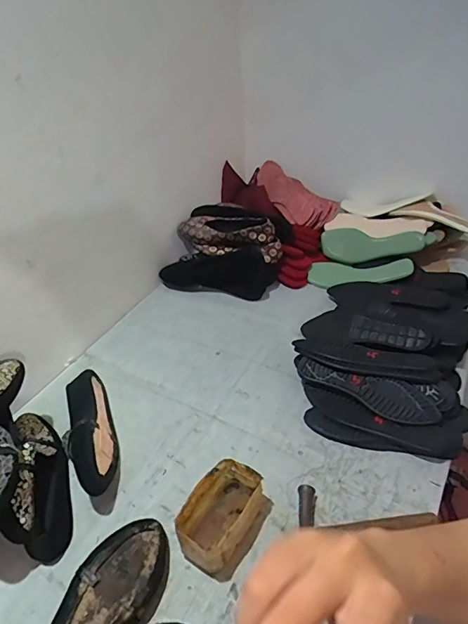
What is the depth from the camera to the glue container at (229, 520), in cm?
60.1
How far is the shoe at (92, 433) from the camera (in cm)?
71.7
